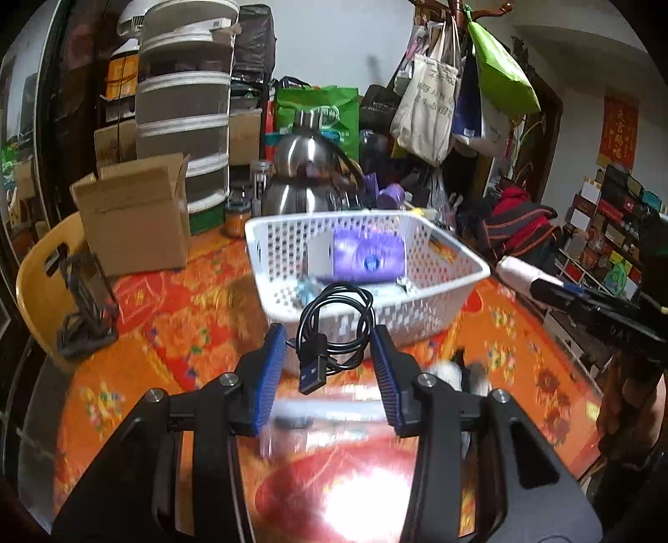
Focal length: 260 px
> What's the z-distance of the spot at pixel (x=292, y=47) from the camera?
99.6 centimetres
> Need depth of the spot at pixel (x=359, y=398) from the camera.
26.1 centimetres
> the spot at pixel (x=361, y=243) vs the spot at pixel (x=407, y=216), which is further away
the spot at pixel (x=407, y=216)
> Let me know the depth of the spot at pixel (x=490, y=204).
84.7 centimetres
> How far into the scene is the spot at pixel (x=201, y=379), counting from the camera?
26.5 centimetres
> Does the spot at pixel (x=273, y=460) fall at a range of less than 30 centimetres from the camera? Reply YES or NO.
YES
